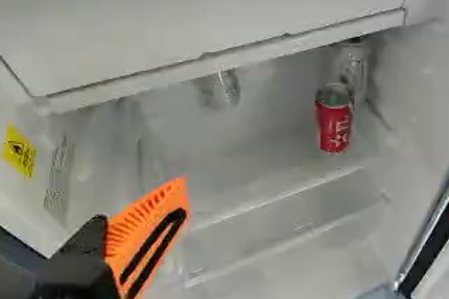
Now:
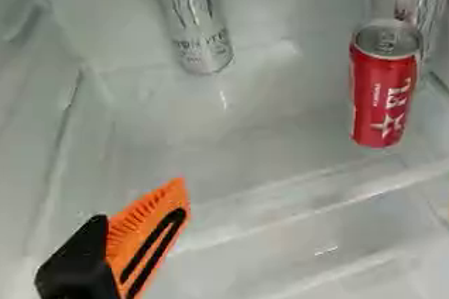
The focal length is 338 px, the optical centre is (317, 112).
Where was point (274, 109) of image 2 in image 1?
[266, 126]
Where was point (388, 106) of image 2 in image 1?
[338, 130]
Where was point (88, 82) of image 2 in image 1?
[140, 119]
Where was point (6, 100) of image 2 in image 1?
[122, 140]
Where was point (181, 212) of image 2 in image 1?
on the gripper
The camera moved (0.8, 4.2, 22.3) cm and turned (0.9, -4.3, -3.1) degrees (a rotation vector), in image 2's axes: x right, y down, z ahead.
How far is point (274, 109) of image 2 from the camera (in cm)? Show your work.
Same point in image 1: (266, 126)
Lens distortion: small
Without the rotation = (266, 126) rotated by (-0.9, 4.3, 3.1) degrees = (291, 129)
Shift in y = 129 - 109 = 20 px
Pixels from centre = 129 - 112 = 17 px
Depth = (focal length * move down - pixels from centre * move ahead) / shift = (338 * 4.2 - 17 * 22.3) / 20 = (1419.6 - 379.1) / 20 = 1040.5 / 20 = 52.0 cm
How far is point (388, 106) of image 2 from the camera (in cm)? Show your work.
Same point in image 1: (338, 130)
Lens distortion: small
Without the rotation = (338, 130) rotated by (-0.9, 4.3, 3.1) degrees = (362, 137)
Shift in y = 137 - 106 = 31 px
Pixels from centre = 137 - 112 = 25 px
Depth = (focal length * move down - pixels from centre * move ahead) / shift = (338 * 4.2 - 25 * 22.3) / 31 = (1419.6 - 557.5) / 31 = 862.1 / 31 = 27.8 cm
